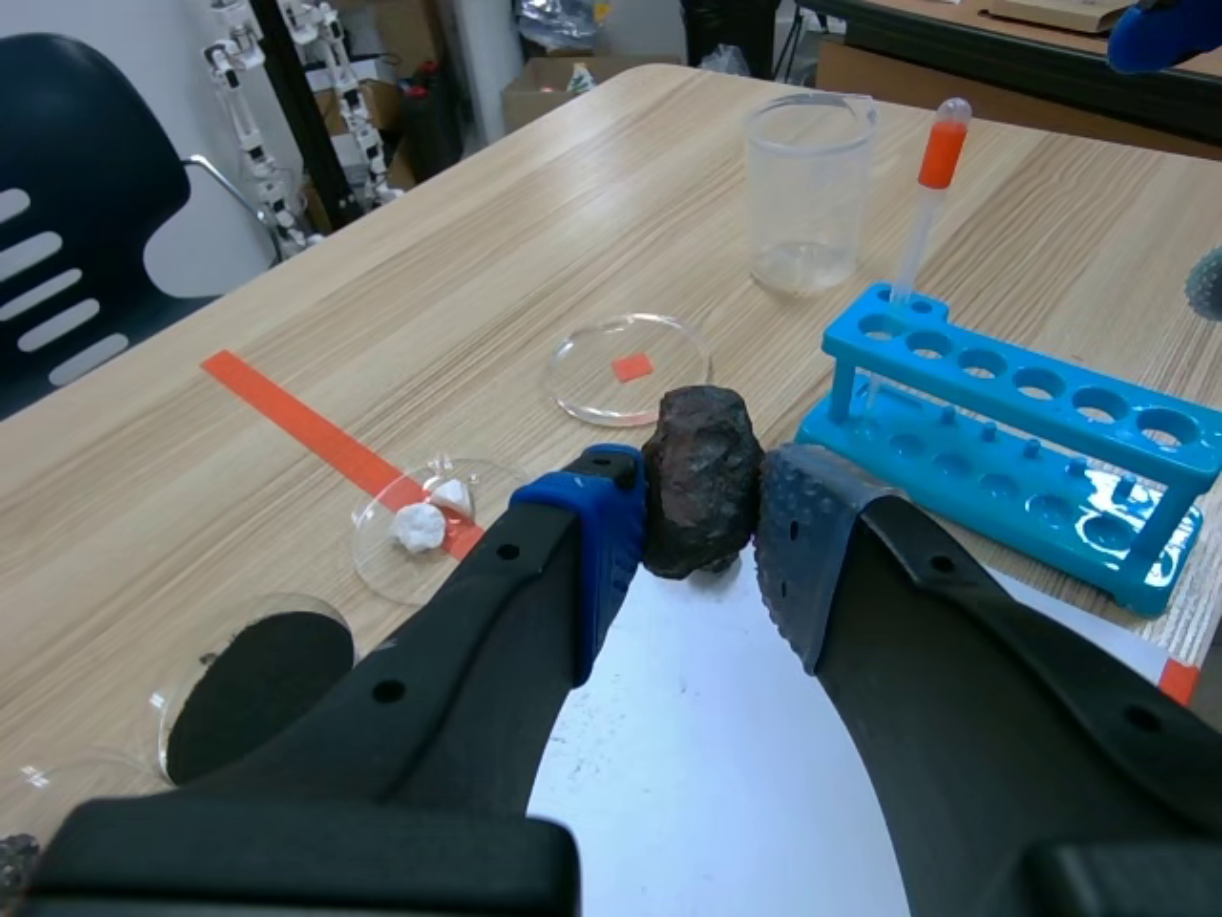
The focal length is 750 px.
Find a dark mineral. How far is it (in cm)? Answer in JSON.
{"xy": [701, 449], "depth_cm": 14.2}
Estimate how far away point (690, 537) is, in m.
0.144
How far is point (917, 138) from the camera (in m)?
0.590
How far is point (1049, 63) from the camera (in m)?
0.702
